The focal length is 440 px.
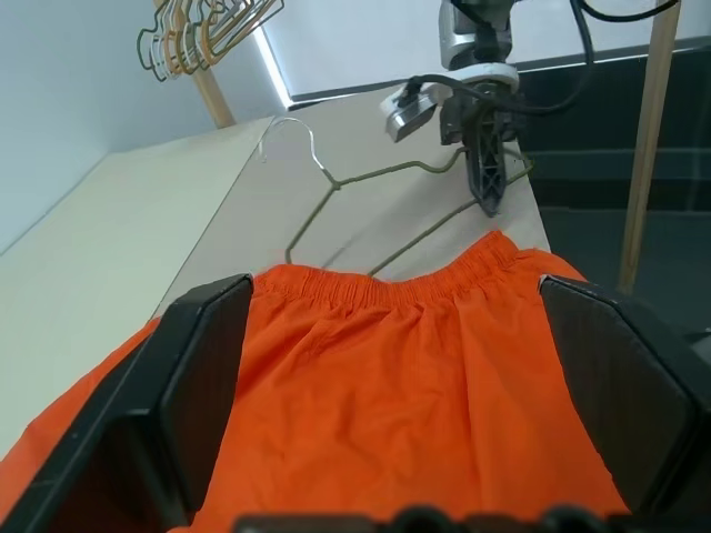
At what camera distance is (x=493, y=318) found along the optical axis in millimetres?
293

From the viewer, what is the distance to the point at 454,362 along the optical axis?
10.96 inches

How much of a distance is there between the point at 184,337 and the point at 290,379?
247 mm

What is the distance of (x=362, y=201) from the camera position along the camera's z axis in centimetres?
47.9

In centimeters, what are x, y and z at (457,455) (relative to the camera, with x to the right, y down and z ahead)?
(5.8, 10.4, 23.8)

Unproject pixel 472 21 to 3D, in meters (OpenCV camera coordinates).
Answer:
(0.101, -0.204, 0.362)

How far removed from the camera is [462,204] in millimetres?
415

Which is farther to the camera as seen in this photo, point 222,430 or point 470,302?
point 470,302

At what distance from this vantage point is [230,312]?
0.09 metres

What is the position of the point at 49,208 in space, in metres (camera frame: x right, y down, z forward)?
(-0.513, -0.099, 0.740)

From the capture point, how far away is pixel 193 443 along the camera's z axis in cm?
6.9

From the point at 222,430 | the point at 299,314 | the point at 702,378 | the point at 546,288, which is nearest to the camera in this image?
the point at 702,378

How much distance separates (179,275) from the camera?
1.576 ft

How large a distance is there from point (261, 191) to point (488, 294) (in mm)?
365

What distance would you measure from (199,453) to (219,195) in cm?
56.9

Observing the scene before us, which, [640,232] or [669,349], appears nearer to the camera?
[669,349]

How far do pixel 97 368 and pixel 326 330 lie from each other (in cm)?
21.7

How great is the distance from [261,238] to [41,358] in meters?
0.25

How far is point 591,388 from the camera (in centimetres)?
8.4

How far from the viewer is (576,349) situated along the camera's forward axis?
0.09 metres

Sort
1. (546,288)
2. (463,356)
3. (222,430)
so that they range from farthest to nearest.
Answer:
1. (463,356)
2. (546,288)
3. (222,430)

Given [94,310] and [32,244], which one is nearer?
[94,310]

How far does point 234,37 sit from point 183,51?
9.1cm
